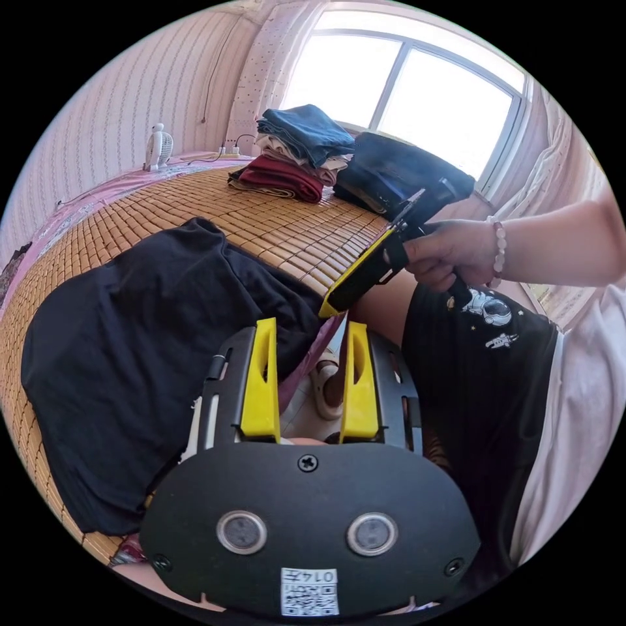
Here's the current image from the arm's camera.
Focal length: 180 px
Operator: What's the z-distance of point column 215, row 257 from the camera? Use millimetres. A rough figure will do.
Robot: Roughly 240 millimeters.
Operator: What depth would a depth sensor at the camera report for point column 263, row 396? Use millimetres. A rough figure will do.
Robot: I'd say 71 millimeters.
Operator: what is distance of point column 298, row 239 to the camera
Use millimetres. A rough figure will do.
Robot: Estimated at 405 millimeters.
Operator: From the camera, how far is point column 159, row 330? Use millimetres. A rough figure will do.
Robot: I'd estimate 181 millimeters.
Operator: Nearer to camera: point column 355, row 199, or point column 184, row 431?
Robot: Point column 184, row 431.
Operator: How far into the scene is point column 172, row 307, counting from the camera? Use millimetres. A rough figure will do.
Robot: The depth is 196 millimeters.
